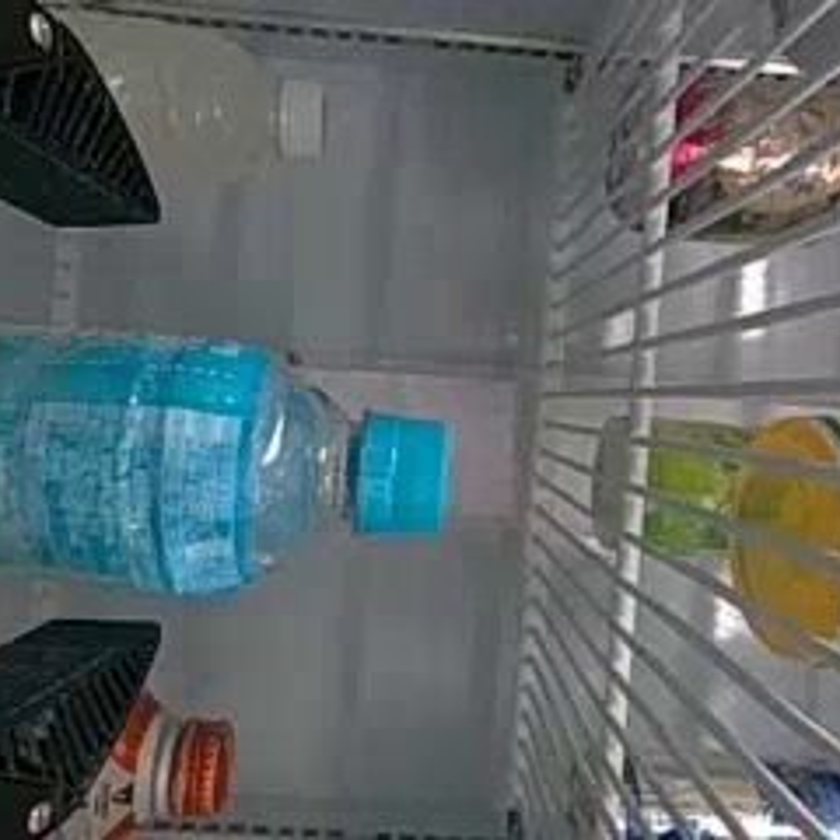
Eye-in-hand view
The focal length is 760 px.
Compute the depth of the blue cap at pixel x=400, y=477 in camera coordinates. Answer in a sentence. The blue cap at pixel x=400, y=477 has a depth from the camera of 18.5 cm.
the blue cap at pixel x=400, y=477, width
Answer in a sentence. To grasp the blue cap at pixel x=400, y=477, the gripper must open about 2.4 cm.
